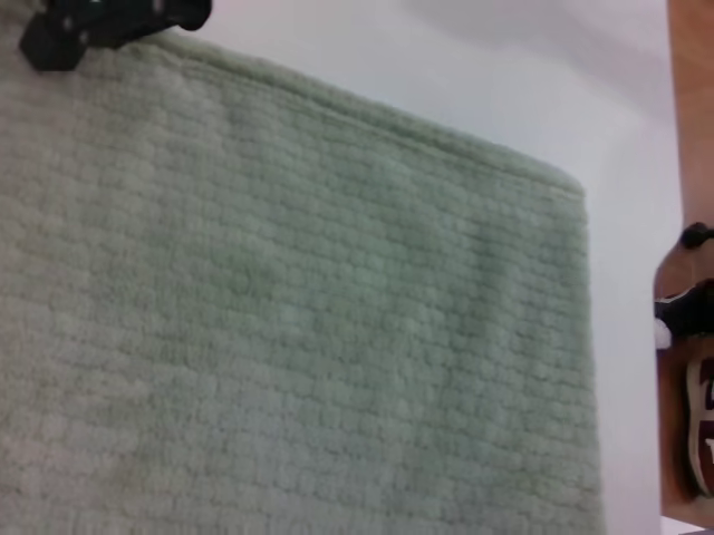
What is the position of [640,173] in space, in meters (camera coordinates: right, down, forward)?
(0.174, -0.058, 0.409)

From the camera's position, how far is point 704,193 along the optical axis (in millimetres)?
1381

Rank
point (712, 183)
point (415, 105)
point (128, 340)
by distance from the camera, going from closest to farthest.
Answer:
1. point (128, 340)
2. point (415, 105)
3. point (712, 183)

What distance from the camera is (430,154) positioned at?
0.341m

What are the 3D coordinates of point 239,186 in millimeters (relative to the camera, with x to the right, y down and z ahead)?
(-48, -36, 295)

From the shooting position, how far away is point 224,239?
281 millimetres

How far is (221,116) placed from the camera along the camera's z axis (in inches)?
12.14

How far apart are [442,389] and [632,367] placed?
113 millimetres

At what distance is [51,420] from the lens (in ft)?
0.750

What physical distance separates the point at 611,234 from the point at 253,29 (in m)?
0.221

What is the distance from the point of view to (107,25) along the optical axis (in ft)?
0.879

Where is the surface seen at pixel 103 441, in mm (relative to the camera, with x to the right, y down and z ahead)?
(-83, 58, 232)

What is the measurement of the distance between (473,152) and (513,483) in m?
0.164

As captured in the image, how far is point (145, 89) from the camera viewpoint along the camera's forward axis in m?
0.300

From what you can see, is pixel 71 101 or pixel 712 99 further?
pixel 712 99

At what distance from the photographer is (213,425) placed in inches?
9.74

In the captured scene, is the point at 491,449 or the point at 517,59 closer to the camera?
the point at 491,449

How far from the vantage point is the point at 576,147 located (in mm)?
397

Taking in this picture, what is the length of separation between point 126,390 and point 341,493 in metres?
0.087

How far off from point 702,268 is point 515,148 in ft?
4.107

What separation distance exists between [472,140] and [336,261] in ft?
0.361

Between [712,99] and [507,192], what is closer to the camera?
[507,192]

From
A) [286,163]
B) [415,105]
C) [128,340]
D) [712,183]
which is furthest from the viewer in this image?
[712,183]
